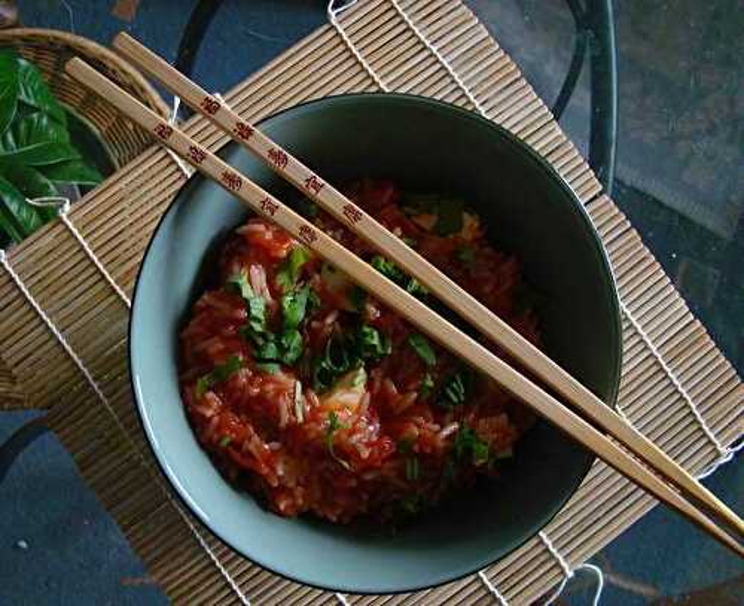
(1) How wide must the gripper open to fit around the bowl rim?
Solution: 16.3cm
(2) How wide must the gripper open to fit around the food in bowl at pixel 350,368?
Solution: 12.3cm
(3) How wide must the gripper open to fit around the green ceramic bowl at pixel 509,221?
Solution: 16.5cm
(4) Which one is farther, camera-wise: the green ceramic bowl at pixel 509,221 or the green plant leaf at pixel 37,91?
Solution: the green plant leaf
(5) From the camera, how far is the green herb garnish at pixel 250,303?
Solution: 52.1cm
